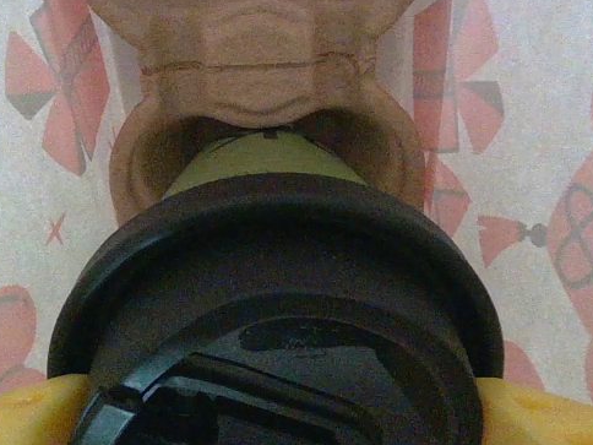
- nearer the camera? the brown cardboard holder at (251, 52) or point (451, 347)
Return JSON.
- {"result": "point (451, 347)"}
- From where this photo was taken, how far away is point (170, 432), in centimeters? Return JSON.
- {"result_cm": 7.4}
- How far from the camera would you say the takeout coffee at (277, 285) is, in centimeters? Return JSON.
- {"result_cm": 7.0}
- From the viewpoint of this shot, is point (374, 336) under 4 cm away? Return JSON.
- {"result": false}
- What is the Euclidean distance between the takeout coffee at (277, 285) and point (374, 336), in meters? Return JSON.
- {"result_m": 0.017}
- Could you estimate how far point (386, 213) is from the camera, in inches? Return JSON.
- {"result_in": 3.2}
